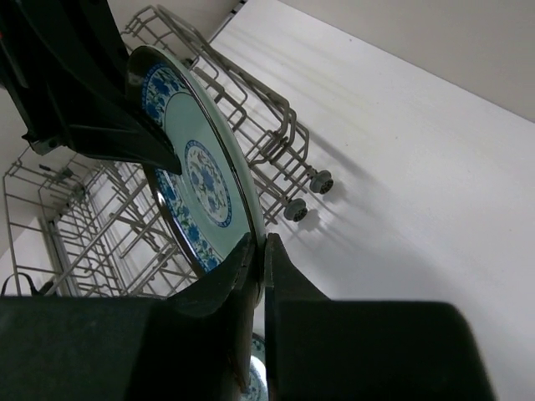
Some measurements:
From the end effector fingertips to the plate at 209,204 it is 58 millimeters.
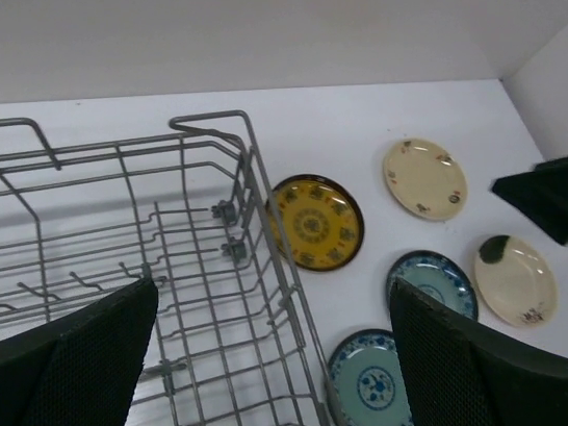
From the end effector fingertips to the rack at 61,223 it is 445 millimeters.
